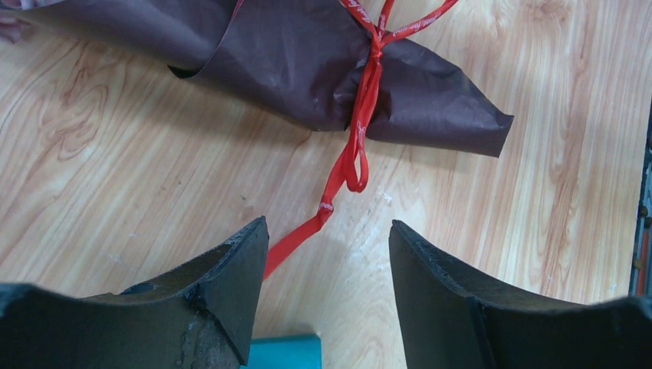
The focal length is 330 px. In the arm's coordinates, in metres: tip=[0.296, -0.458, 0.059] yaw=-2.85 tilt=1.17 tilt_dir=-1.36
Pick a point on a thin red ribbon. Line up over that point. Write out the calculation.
Thin red ribbon: pixel (343, 173)
Going straight down, the gripper lands at: (318, 234)
Gap right in the image ≈ 0.009 m
Gap up in the image ≈ 0.031 m
Image right, in the arm's axes = (cos(yaw), sin(yaw)) = (cos(-2.85), sin(-2.85)) = (-0.958, -0.287)
Image up, in the arm's axes = (-sin(yaw), cos(yaw)) = (0.287, -0.958)
Move = gap right × image right + gap up × image up = 0.009 × (-0.958, -0.287) + 0.031 × (0.287, -0.958) = (0.000, -0.032) m
Target = tip + move = (0.296, -0.458) + (0.000, -0.032) = (0.296, -0.490) m
Length of the move = √(0.000² + (-0.032)²) = 0.032 m
Lined up before moving (within 0.02 m)? 0.032 ≥ 0.02, so no
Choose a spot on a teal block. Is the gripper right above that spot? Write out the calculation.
Teal block: pixel (284, 353)
Going straight down, the gripper lands at: (318, 234)
Gap right in the image ≈ -0.016 m
Gap up in the image ≈ -0.058 m
Image right, in the arm's axes = (cos(yaw), sin(yaw)) = (cos(-2.85), sin(-2.85)) = (-0.958, -0.287)
Image up, in the arm's axes = (-sin(yaw), cos(yaw)) = (0.287, -0.958)
Move = gap right × image right + gap up × image up = -0.016 × (-0.958, -0.287) + (-0.058) × (0.287, -0.958) = (-0.001, 0.060) m
Target = tip + move = (0.296, -0.458) + (-0.001, 0.060) = (0.295, -0.398) m
Length of the move = √((-0.001)² + 0.060²) = 0.060 m
Lined up (within 0.02 m)? 0.060 ≥ 0.02, so no
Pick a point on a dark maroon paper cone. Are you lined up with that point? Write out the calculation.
Dark maroon paper cone: pixel (291, 46)
Going straight down, the gripper lands at: (318, 234)
Gap right in the image ≈ -0.022 m
Gap up in the image ≈ 0.081 m
Image right, in the arm's axes = (cos(yaw), sin(yaw)) = (cos(-2.85), sin(-2.85)) = (-0.958, -0.287)
Image up, in the arm's axes = (-sin(yaw), cos(yaw)) = (0.287, -0.958)
Move = gap right × image right + gap up × image up = -0.022 × (-0.958, -0.287) + 0.081 × (0.287, -0.958) = (0.044, -0.071) m
Target = tip + move = (0.296, -0.458) + (0.044, -0.071) = (0.340, -0.529) m
Length of the move = √(0.044² + (-0.071)²) = 0.084 m
Lined up (within 0.02 m)? 0.084 ≥ 0.02, so no
